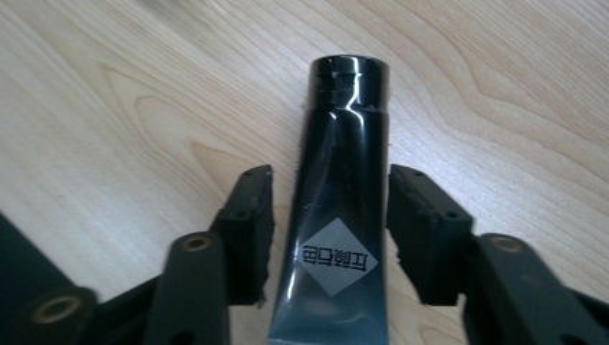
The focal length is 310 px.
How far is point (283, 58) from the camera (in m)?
0.175
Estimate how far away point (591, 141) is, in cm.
16.4
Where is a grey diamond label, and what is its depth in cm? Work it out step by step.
Pixel: (336, 260)
Edge pixels: (315, 235), (355, 281)
Size in pixels = √((355 − 315)² + (281 − 235)²) = 61 px
True size ≈ 2.3 cm
Distance = focal length × true size / size in pixels = 310 × 2.3 / 61 = 11.7 cm
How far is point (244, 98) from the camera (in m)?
0.175
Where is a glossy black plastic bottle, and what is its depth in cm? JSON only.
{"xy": [331, 309], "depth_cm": 11.9}
